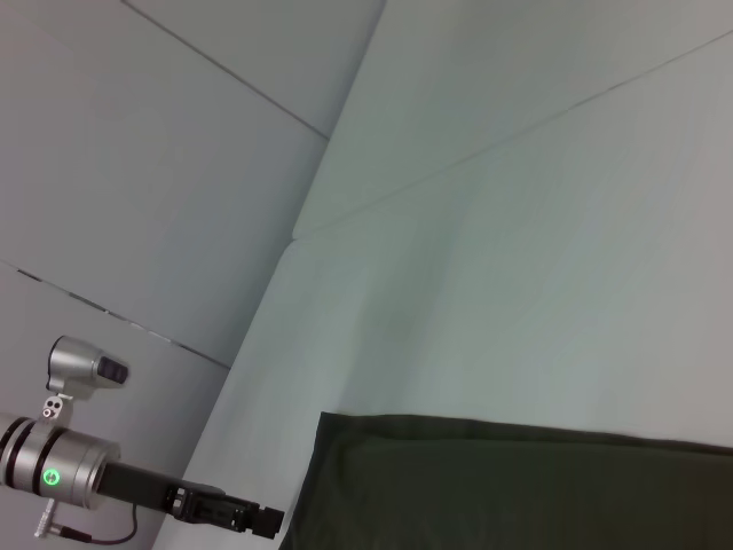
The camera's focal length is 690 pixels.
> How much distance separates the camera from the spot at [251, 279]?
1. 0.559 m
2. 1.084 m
2. 1.084 m
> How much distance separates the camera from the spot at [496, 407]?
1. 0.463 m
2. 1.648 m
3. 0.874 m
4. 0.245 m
1. 0.463 m
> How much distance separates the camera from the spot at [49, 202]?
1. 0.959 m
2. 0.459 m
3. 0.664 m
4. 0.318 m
1. 0.959 m
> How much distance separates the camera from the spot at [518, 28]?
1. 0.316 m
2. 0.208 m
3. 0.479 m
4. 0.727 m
4. 0.727 m
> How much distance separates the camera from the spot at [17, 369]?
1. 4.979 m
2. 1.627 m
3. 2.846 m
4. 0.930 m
4. 0.930 m
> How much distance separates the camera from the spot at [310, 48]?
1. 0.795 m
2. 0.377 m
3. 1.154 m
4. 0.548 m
3. 1.154 m
